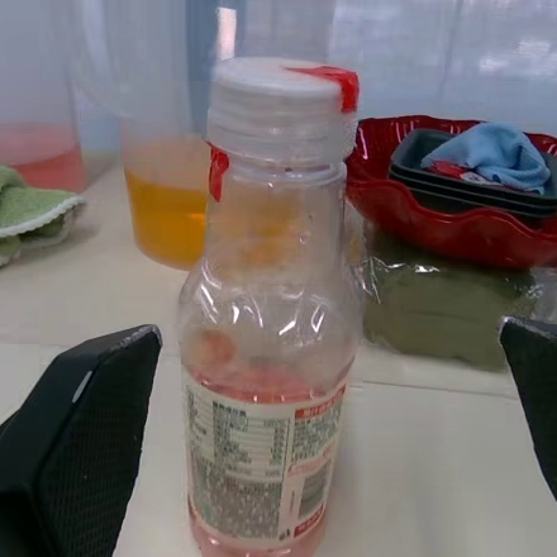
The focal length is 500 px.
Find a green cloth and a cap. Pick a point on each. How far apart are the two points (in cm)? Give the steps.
Green cloth: pixel (432, 306), depth ≈ 31.9 cm
Cap: pixel (277, 110), depth ≈ 11.9 cm
Gap across the image ≈ 11.0 cm
Depth gap = 31.9 - 11.9 = 20.0 cm
Straight-line distance = √(gap across the image² + depth gap²) = √(11.0² + 20.0²) = 22.8 cm
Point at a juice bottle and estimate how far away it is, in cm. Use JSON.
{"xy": [270, 315], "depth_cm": 14.8}
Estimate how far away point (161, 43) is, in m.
0.317
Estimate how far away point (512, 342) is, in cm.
10.0
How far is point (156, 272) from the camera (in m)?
0.410
